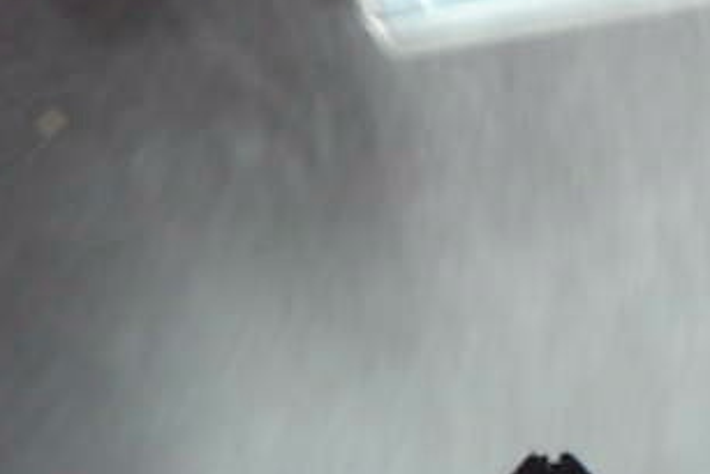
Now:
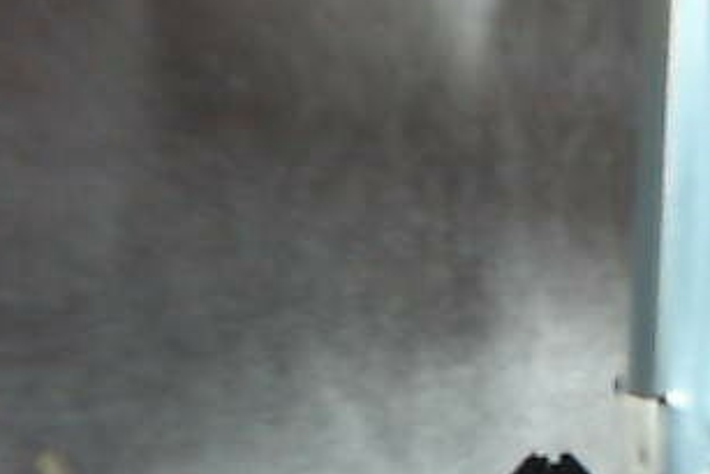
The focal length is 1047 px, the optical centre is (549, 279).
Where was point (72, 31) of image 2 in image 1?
out of view
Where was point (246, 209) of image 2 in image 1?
out of view
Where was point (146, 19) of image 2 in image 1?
out of view
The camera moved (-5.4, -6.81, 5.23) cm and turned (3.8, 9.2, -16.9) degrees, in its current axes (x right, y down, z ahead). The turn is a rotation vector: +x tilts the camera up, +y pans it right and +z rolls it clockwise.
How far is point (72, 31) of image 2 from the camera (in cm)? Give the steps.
In image 1: out of view, so can't triangulate
Depth by eye ~ 12.7 cm
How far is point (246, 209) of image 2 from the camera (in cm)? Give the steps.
In image 1: out of view, so can't triangulate
Depth by eye ~ 13.9 cm
